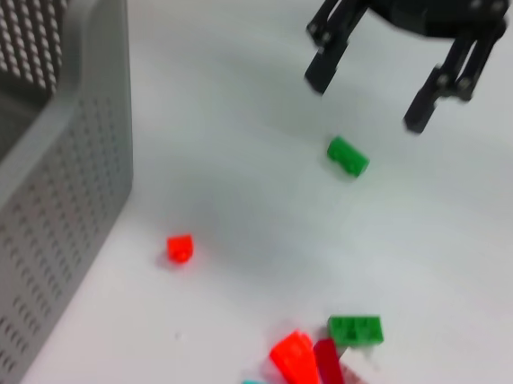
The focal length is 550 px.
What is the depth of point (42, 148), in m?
0.201
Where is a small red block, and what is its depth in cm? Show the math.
Position in the image: (181, 245)
Edge pixels: (180, 236), (180, 263)
Size in the image = 263 - 236 = 27 px
True size ≈ 1.7 cm
Depth = focal length · true size / size in the image = 550 · 1.7 / 27 = 34.6 cm
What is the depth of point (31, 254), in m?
0.243
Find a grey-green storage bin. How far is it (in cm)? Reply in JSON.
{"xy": [57, 112], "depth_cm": 20.9}
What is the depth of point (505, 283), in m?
0.376
